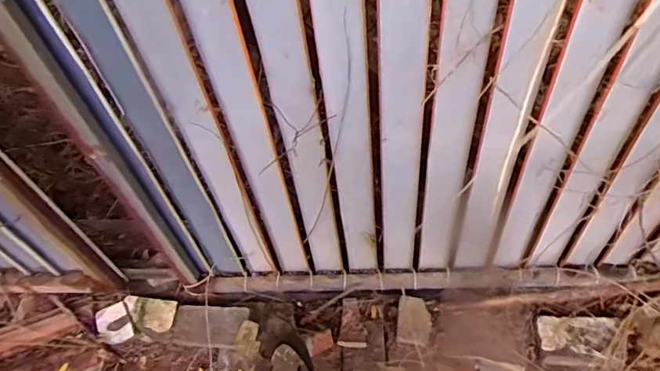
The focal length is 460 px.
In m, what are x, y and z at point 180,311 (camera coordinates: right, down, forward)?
(-0.468, 0.394, 1.426)

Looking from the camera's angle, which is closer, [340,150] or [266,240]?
[340,150]

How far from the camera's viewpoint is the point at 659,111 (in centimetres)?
84.2

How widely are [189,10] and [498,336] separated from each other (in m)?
1.148

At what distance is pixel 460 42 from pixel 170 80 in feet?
1.694

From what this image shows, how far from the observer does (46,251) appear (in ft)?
4.343

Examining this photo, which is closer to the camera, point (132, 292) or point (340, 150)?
point (340, 150)

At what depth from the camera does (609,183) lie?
1011mm

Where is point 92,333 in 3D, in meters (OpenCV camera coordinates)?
(-0.716, 0.446, 1.375)

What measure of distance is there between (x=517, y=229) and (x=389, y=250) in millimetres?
343

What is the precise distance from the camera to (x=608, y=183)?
3.315 ft

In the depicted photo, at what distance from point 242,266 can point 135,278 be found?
380 millimetres

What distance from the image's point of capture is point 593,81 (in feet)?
2.613

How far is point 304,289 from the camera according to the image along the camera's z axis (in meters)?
1.401

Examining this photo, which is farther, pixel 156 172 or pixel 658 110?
pixel 156 172

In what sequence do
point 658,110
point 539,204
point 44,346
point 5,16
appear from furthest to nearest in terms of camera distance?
point 44,346 > point 539,204 > point 658,110 > point 5,16

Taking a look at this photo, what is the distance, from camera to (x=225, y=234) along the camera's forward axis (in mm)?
1263

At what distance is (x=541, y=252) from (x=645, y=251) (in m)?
0.259

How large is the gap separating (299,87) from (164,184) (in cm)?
48.5

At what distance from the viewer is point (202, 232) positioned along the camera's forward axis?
4.192 feet

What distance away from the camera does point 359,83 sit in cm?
83.2

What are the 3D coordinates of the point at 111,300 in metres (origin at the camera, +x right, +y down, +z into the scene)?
(-0.704, 0.371, 1.468)

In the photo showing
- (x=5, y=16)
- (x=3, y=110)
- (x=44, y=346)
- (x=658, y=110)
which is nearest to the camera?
(x=5, y=16)
